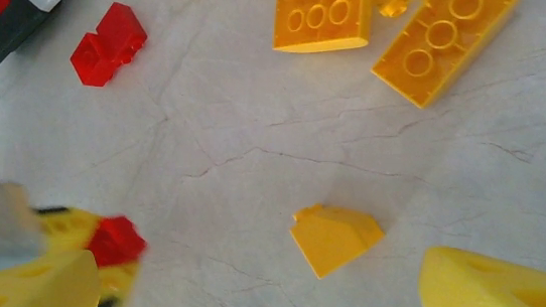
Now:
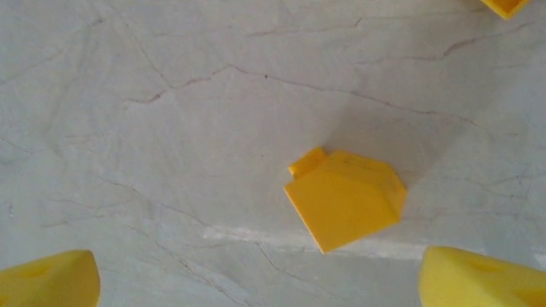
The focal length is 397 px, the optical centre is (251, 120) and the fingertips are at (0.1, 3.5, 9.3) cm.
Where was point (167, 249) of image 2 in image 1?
[211, 294]
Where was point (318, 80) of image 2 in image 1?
[316, 155]
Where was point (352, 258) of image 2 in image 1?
[351, 292]
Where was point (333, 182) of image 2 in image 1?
[321, 223]
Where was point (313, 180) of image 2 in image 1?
[308, 223]
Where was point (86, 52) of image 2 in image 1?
[155, 142]
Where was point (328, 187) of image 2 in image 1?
[318, 227]
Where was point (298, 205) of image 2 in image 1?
[300, 243]
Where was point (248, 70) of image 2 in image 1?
[268, 150]
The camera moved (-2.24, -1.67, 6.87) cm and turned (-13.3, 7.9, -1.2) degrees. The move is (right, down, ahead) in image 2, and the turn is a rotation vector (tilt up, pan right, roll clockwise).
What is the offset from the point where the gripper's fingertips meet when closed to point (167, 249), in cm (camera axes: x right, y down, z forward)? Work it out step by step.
In image 1: (211, 294)
Lens distortion: small
Corrected for the turn = (211, 294) rotated by (13.3, -7.9, 1.2) degrees = (157, 194)
Shift in y = 194 - 249 = -55 px
Pixels from centre = 194 - 120 = 74 px
Depth = (focal length * move down - pixels from centre * move ahead) / shift = (397 * (-1.67) - 74 * 6.87) / (-55) = (-662.99 - 508.38) / (-55) = -1171.37 / (-55) = 21.3 cm
Right of the camera = (x - centre x) * depth / focal length = (167 - 251) * 21.3 / 397 = -4.5 cm
Down from the camera = (y - centre y) * depth / focal length = (249 - 120) * 21.3 / 397 = 6.9 cm
Offset = (right, down, depth) - fingertips = (-4.5, 6.9, 21.3) - (0.1, 3.5, 9.3) = (-4.6, 3.4, 12.0) cm
If I closed now, would that point be between the fingertips? no
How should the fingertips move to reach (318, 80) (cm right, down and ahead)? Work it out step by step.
In image 1: (316, 155)
Lens distortion: small
Corrected for the turn = (316, 155) rotated by (13.3, -7.9, 1.2) degrees = (261, 63)
Shift in x = 261 - 318 = -57 px
Pixels from centre = 261 - 251 = 10 px
Depth = (focal length * move right - pixels from centre * move ahead) / shift = (397 * (-2.24) - 10 * 6.87) / (-57) = (-889.28 - 68.7) / (-57) = -957.98 / (-57) = 16.8 cm
Right of the camera = (x - centre x) * depth / focal length = (318 - 251) * 16.8 / 397 = 2.8 cm
Down from the camera = (y - centre y) * depth / focal length = (80 - 120) * 16.8 / 397 = -1.7 cm
Offset = (right, down, depth) - fingertips = (2.8, -1.7, 16.8) - (0.1, 3.5, 9.3) = (2.7, -5.2, 7.5) cm
If I closed now, would that point be between the fingertips? no
